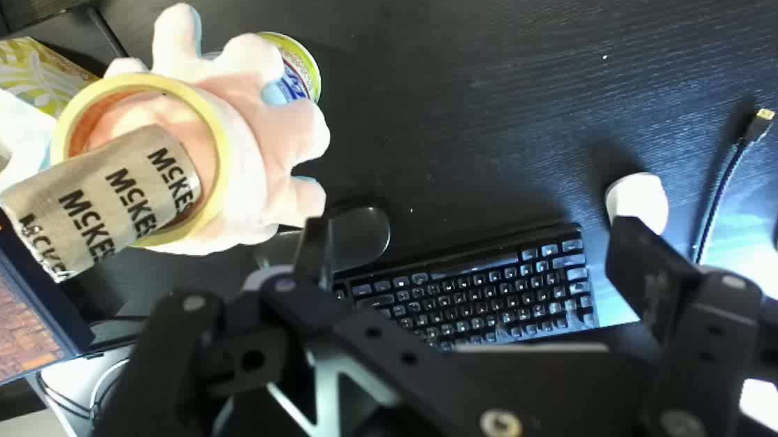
Give me the width of the brown wrap roll, please.
=> 4.8 cm, roughly.
